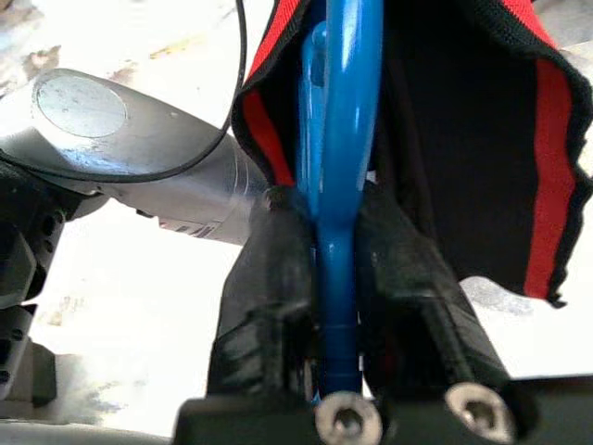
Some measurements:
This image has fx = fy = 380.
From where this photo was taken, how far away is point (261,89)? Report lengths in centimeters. 9.8cm
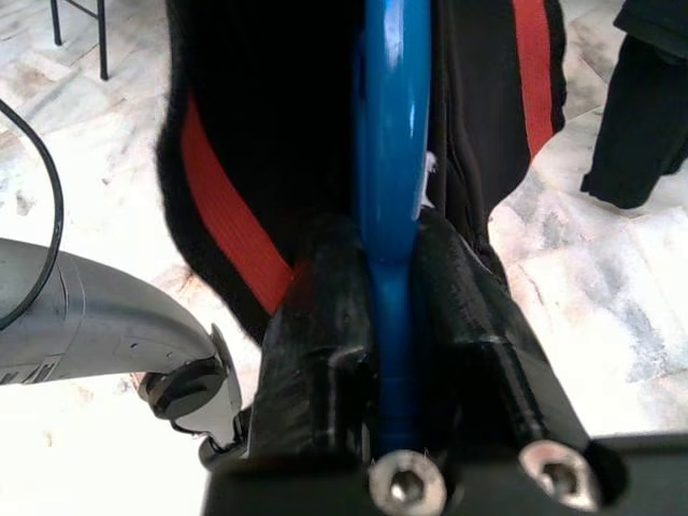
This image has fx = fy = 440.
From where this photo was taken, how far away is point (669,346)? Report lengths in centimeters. 79.5cm
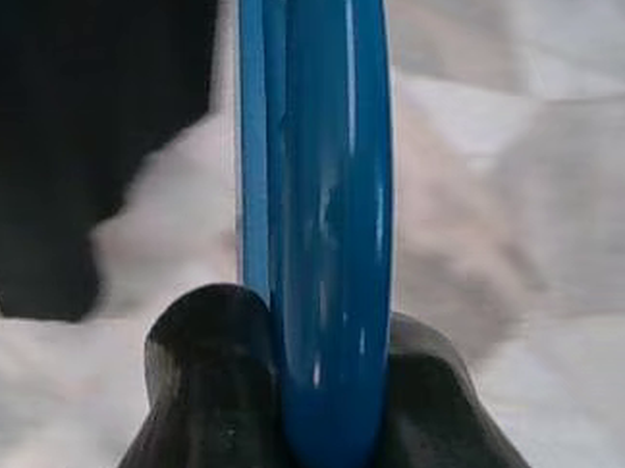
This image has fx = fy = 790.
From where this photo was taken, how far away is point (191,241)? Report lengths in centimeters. 86.4cm
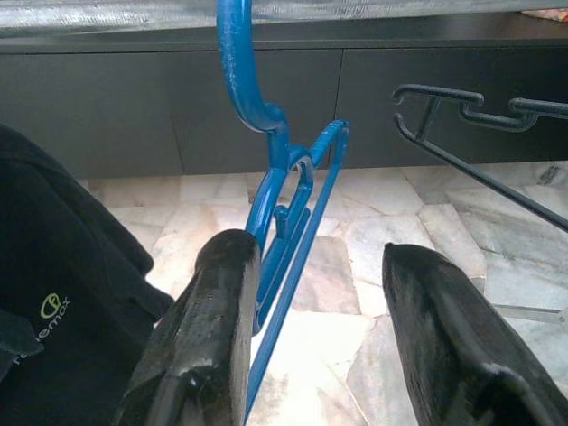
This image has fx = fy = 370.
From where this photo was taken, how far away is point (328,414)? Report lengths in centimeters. 75.8cm
